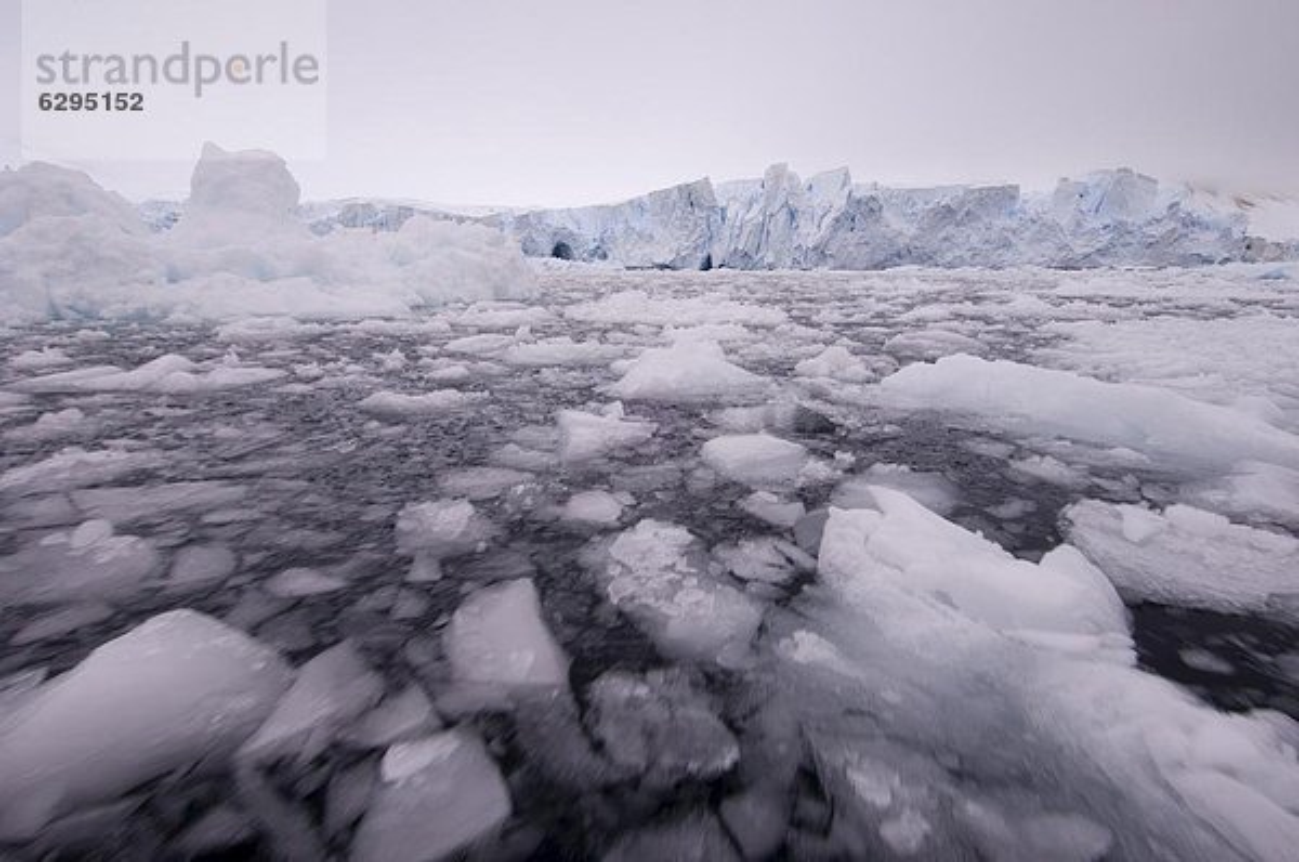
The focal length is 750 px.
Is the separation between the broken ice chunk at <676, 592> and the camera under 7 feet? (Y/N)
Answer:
N
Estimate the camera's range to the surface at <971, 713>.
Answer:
About 12.9 feet
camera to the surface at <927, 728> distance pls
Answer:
About 12.7 feet
